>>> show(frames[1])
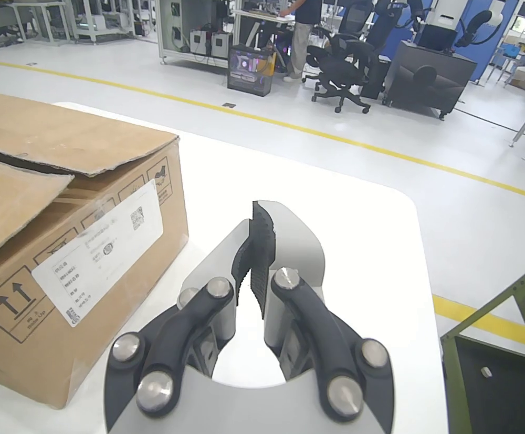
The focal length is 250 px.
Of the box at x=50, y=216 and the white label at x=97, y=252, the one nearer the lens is the box.
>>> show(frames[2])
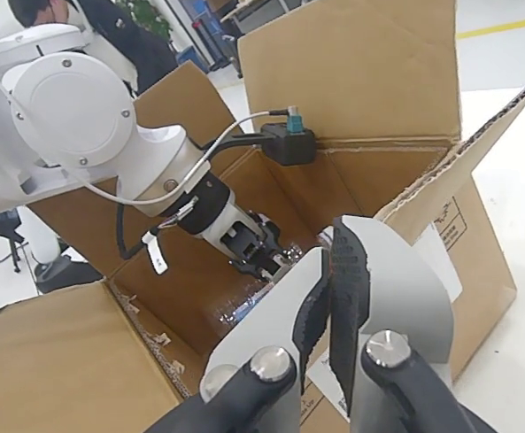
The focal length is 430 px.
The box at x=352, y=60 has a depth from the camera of 31.2cm.
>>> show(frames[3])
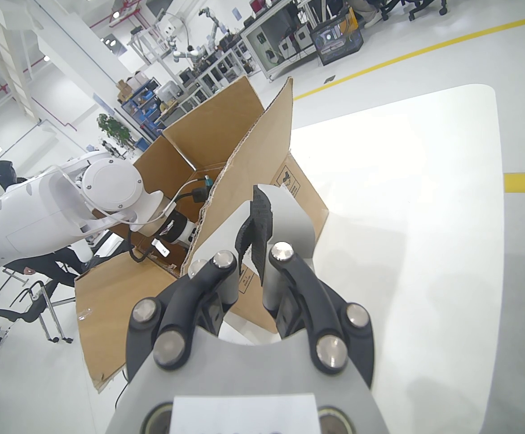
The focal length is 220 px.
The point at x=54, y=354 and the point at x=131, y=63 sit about 646.7cm from each other.
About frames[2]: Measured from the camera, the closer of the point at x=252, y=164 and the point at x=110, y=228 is the point at x=110, y=228.
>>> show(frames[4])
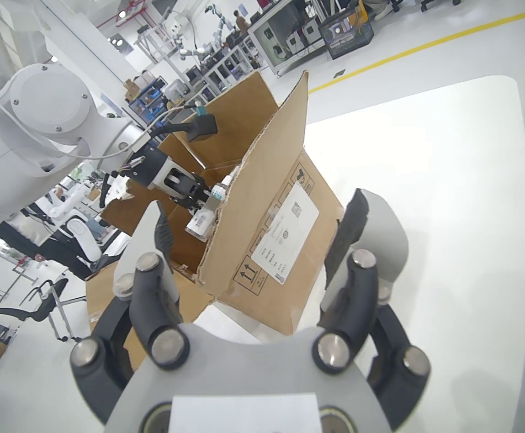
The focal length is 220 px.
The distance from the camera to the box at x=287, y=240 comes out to 29.4cm.
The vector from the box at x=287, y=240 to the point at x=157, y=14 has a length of 790.1cm.
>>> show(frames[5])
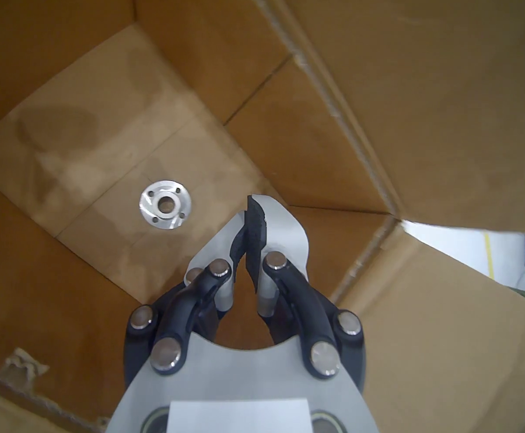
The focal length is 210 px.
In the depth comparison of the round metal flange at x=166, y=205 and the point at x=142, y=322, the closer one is the point at x=142, y=322.
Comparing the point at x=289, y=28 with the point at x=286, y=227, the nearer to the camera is the point at x=286, y=227.
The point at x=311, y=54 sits 12.8cm from the camera.
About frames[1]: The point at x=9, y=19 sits 377.7cm from the camera.
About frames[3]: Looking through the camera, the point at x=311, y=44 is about 307.3cm away.
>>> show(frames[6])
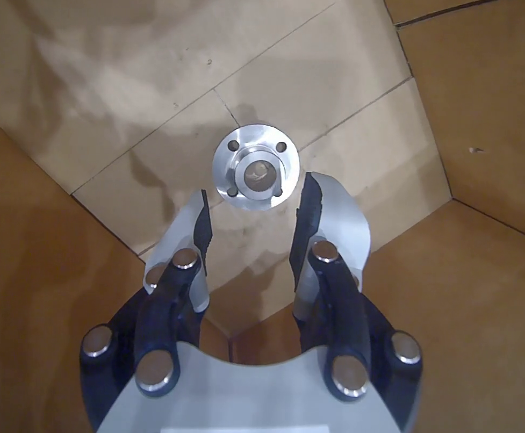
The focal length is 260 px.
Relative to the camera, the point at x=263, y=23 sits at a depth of 13.8cm.
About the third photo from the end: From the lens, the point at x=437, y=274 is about 28.2cm away.
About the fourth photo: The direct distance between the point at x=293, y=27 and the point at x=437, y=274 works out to 439.1cm.
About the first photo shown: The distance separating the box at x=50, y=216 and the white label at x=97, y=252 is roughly 4.8cm.
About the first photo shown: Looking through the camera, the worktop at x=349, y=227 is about 45.5cm away.
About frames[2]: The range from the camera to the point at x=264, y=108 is 44.2cm.
